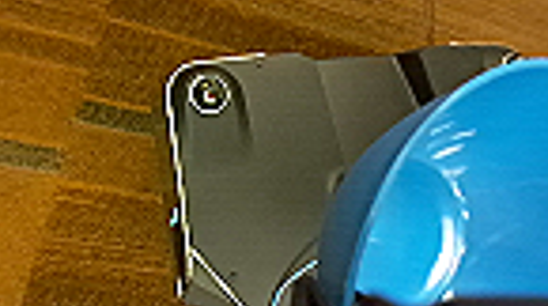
What is the depth value of the point at (130, 149) in cm?
It's roughly 69.0 centimetres from the lens.
Depth of the point at (209, 17) from the viewer in cm?
Roughly 78.7 centimetres from the viewpoint.
how about the point at (315, 85), is it farther than 30 centimetres from the camera
Yes
